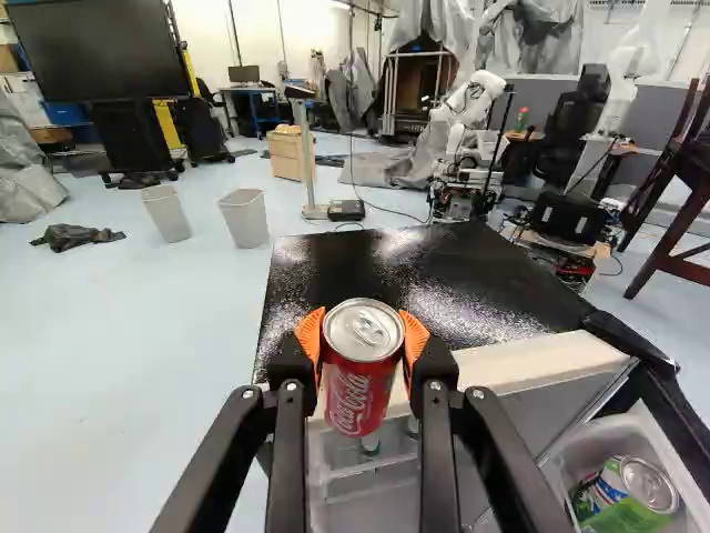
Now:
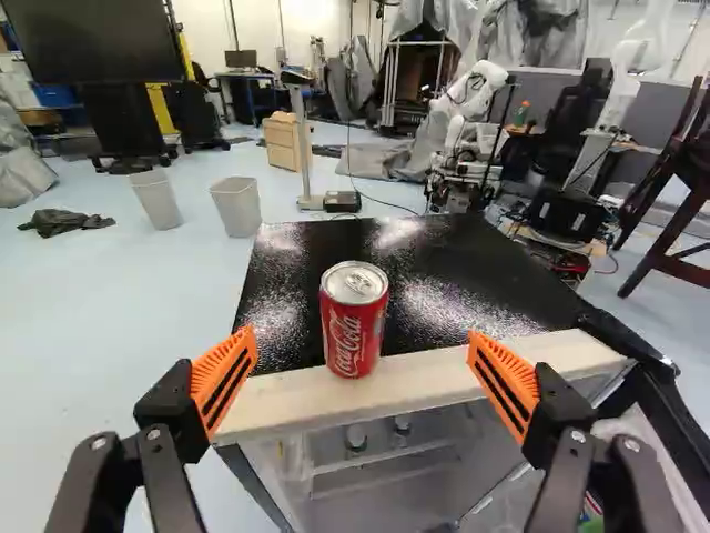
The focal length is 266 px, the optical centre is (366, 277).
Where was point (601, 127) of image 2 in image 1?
[600, 131]
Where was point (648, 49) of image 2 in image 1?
[643, 55]
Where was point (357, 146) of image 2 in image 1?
[359, 155]
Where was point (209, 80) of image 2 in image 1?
[213, 95]
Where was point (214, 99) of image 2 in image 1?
[219, 113]
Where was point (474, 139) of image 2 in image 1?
[474, 146]
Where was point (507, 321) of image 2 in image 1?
[515, 324]
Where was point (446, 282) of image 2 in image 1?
[455, 288]
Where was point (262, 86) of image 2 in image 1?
[265, 99]
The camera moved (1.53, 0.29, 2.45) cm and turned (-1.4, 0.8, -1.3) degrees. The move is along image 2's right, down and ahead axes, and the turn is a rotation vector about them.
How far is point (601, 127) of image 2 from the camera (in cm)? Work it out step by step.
In image 1: (600, 131)
Lens distortion: small
With the camera's turn undone = (600, 131) rotated by (1.4, -0.8, 1.3) degrees = (600, 130)
Shift in y = 130 - 127 = 3 px, too small to triangulate
Depth by eye ≈ 137.5 cm
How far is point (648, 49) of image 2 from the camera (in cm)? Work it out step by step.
In image 1: (643, 55)
Lens distortion: too large to triangulate
Depth by eye ≈ 113.5 cm
